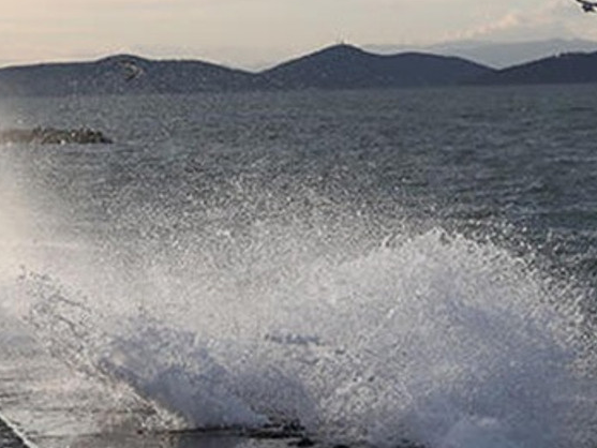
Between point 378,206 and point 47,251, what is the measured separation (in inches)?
1074

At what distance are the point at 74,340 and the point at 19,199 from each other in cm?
5354

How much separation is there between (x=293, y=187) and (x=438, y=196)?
1475cm

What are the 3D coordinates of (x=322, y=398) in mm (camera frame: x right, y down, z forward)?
(161, 1189, 15685)

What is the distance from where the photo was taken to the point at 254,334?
18.0 meters

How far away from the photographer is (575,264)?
39.8 metres

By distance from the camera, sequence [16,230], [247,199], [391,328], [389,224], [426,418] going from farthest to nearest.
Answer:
[247,199]
[389,224]
[16,230]
[391,328]
[426,418]

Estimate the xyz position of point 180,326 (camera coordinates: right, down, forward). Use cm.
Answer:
(-101, 88, 1975)

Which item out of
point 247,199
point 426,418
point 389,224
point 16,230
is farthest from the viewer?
point 247,199

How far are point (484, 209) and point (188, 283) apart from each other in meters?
31.0

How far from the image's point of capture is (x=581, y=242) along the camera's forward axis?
149 feet

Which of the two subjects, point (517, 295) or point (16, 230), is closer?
point (517, 295)

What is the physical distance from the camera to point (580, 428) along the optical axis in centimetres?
1929

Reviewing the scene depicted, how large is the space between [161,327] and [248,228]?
37.1 metres

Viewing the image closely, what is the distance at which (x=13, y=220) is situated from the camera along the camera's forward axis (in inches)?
2053

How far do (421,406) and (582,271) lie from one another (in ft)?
76.7

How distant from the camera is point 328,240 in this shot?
150 ft

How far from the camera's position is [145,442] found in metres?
14.5

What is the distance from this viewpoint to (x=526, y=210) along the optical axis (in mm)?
56808

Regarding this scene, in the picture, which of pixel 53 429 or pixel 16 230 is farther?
pixel 16 230

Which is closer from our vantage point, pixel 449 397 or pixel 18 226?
pixel 449 397

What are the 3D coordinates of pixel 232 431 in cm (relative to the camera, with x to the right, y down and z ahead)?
(-43, 134, 1485)

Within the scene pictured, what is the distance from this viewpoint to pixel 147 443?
14.5m
